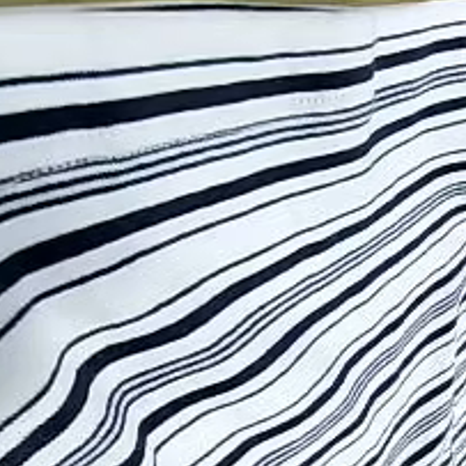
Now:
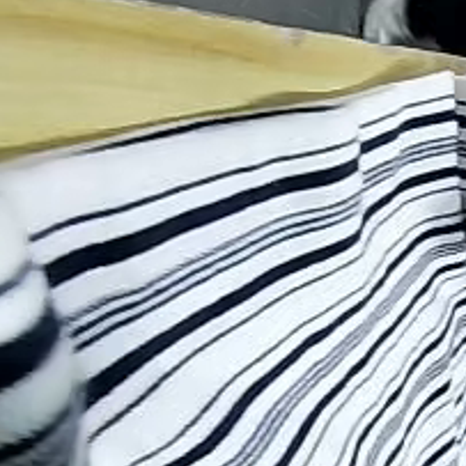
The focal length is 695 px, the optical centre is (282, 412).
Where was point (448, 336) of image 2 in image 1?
[459, 277]
